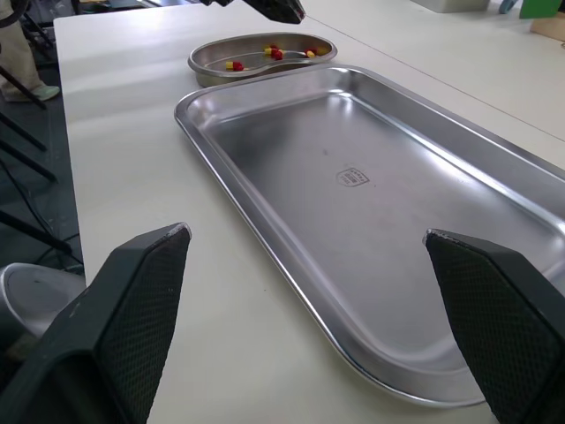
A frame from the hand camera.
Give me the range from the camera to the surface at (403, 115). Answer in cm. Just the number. 32.0
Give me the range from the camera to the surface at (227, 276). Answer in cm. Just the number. 20.0
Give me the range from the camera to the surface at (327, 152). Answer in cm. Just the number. 29.3
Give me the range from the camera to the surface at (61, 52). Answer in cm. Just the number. 47.0
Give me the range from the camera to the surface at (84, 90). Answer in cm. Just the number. 38.6
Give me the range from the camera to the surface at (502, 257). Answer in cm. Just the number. 7.3
